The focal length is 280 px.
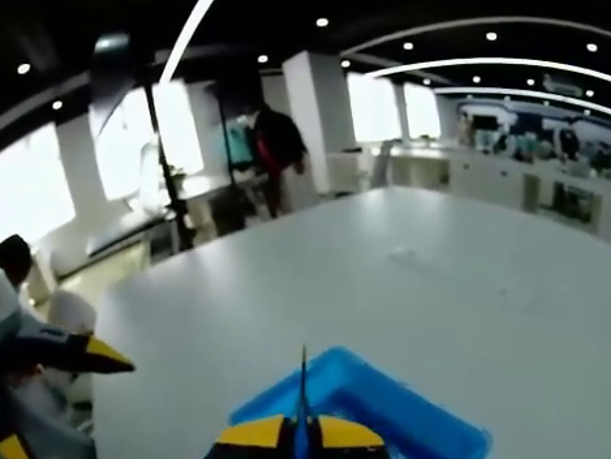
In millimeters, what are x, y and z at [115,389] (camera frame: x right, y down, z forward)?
(-259, 201, 259)

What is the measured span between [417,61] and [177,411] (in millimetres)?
5414

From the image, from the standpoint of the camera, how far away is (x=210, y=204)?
2558 mm

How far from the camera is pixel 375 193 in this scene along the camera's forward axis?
3.455 feet

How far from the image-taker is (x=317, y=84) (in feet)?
11.345

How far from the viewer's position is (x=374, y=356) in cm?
28.6

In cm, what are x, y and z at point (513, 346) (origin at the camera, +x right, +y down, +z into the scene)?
(26.4, 12.9, 24.9)

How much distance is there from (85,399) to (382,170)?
1.810 metres

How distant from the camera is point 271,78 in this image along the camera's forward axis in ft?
12.810

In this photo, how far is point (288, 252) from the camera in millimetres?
609

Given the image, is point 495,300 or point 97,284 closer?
point 495,300

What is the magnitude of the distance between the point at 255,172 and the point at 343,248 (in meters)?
1.706

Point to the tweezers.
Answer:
(302, 390)

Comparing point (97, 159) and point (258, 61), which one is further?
point (258, 61)

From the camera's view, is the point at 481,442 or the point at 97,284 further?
the point at 97,284

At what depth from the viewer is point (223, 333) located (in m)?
0.364

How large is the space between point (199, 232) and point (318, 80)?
2.587m

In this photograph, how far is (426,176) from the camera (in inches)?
117.49
